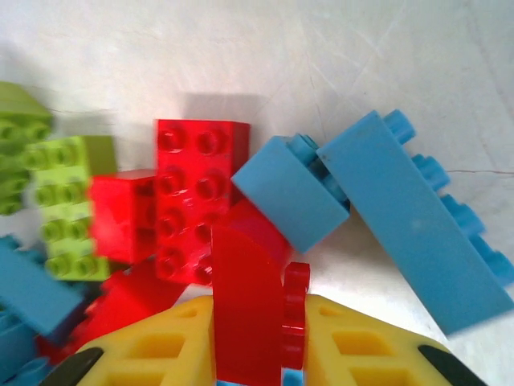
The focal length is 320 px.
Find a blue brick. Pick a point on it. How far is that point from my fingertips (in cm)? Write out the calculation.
Where the fingertips would meet: at (258, 313), depth ~ 9.3 cm
Blue brick: at (429, 232), depth ~ 8.3 cm
Ahead = object depth - fingertip depth = 8.3 - 9.3 = -1.0 cm
Right of the fingertips ~ 4.5 cm
Down from the fingertips ~ -2.5 cm
Straight-line distance = sqrt(ahead**2 + right**2 + down**2) = sqrt((-1.0)**2 + 4.5**2 + (-2.5)**2) = 5.2 cm
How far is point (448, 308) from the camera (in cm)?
8.5
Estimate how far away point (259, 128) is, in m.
0.125
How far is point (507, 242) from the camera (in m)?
0.105
